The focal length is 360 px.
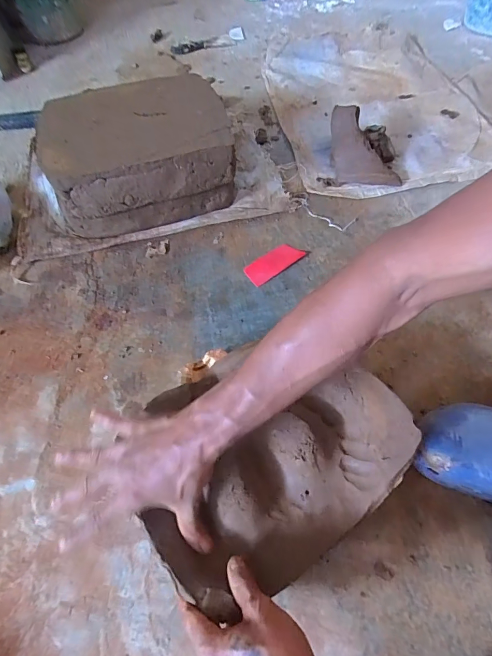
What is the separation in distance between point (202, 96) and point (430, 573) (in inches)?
30.14

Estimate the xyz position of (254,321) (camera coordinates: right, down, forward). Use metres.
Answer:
(0.014, -0.010, 0.575)

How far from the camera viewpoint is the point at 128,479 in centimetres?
35.0

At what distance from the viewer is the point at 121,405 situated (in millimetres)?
509

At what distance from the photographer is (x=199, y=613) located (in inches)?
12.85

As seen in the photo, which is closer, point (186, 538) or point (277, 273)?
point (186, 538)

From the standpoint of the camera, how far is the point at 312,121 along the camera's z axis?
2.725 feet

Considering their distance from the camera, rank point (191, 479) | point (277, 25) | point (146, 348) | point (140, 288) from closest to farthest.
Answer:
1. point (191, 479)
2. point (146, 348)
3. point (140, 288)
4. point (277, 25)

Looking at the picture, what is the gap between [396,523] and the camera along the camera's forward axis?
42.8cm

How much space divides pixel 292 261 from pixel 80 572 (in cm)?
52.9

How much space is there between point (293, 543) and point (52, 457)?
32.9 centimetres

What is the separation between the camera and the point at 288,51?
0.969 m

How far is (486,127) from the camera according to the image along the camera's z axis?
77.7 cm

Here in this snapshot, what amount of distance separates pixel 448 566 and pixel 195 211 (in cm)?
65.2

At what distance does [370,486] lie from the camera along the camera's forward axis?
395 millimetres

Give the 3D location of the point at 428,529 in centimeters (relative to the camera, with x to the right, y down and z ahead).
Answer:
(21.6, 23.9, 42.5)

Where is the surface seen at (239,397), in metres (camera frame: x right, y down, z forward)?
(-0.007, 0.065, 0.336)

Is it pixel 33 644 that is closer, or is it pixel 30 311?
pixel 33 644

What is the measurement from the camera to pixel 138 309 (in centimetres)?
59.3

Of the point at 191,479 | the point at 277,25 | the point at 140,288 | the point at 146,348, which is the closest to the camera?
the point at 191,479

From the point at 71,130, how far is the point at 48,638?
26.94 inches

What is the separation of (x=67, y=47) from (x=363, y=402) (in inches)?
50.42

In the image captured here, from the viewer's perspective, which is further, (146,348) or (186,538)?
(146,348)
